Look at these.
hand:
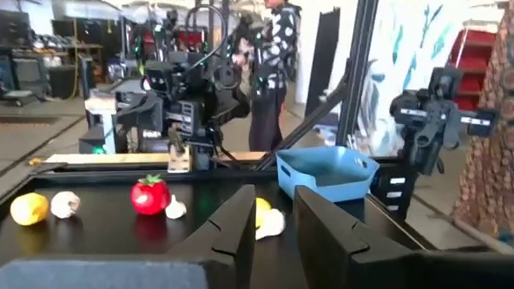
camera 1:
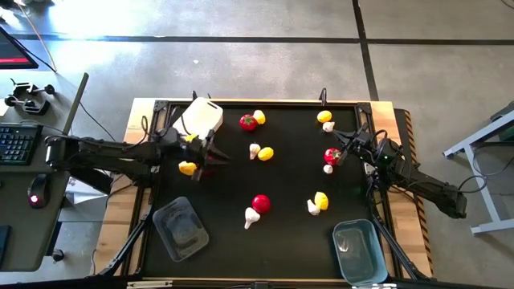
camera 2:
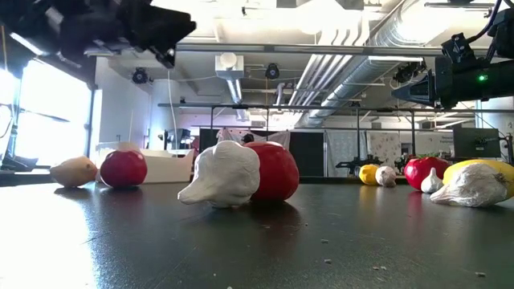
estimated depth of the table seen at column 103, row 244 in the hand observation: 426 mm
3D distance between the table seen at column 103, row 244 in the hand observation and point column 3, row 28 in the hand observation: 5405 mm
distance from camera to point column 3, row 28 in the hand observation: 4090 mm
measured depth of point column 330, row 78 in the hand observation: 3771 mm
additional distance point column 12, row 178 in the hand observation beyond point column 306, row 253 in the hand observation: 2272 mm
